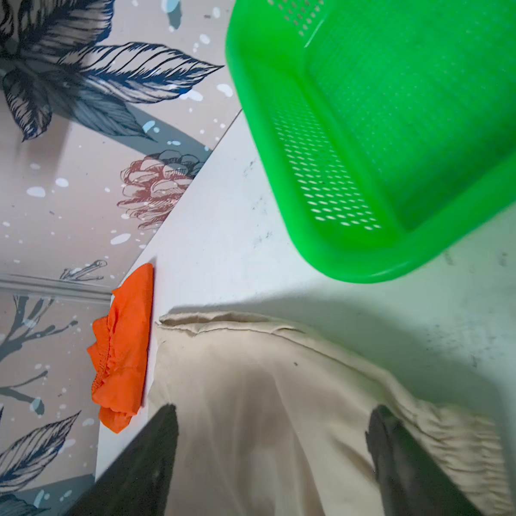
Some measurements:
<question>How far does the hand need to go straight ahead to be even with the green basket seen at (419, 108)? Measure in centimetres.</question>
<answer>20.5 cm</answer>
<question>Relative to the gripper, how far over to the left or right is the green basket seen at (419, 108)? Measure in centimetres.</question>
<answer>right: 12.6 cm</answer>
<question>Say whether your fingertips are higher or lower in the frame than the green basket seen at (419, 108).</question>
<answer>lower</answer>
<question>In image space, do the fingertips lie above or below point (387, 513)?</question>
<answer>above</answer>
